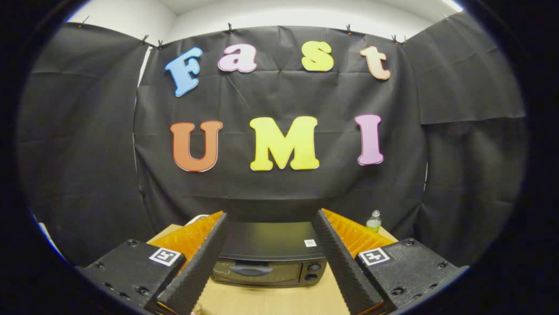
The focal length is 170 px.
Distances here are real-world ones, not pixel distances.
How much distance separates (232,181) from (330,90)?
778 mm

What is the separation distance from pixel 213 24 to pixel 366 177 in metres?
1.739

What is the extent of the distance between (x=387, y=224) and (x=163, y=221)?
4.868 ft

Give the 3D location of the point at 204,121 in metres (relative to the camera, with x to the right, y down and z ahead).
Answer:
(-0.425, -0.231, 0.893)

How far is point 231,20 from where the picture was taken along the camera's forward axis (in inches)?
36.13

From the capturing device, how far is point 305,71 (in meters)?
0.861

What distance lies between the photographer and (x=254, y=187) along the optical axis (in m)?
0.880

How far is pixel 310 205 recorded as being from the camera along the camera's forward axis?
0.875 metres

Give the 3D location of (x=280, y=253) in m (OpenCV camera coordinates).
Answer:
(0.005, 0.300, 0.402)

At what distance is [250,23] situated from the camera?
35.61 inches

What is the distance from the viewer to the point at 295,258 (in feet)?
1.222

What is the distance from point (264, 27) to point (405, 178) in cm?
145.4

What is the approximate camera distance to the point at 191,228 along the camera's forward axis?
0.353 ft

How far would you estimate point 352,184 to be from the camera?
0.869m

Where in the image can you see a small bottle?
(375, 220)

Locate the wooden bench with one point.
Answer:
(269, 307)

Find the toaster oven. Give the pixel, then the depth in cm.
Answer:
(269, 262), 35.9 cm
